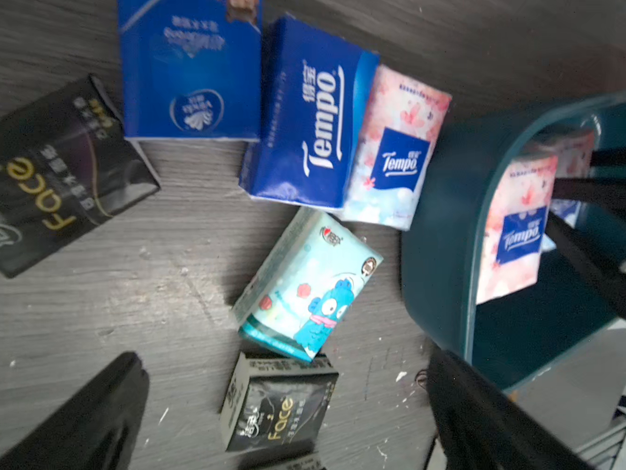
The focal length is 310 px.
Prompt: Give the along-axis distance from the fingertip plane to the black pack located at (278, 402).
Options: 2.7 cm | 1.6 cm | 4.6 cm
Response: 4.6 cm

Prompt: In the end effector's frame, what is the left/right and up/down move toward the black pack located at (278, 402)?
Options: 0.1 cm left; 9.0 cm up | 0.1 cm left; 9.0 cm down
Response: 0.1 cm left; 9.0 cm down

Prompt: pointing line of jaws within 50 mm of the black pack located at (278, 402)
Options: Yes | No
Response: No

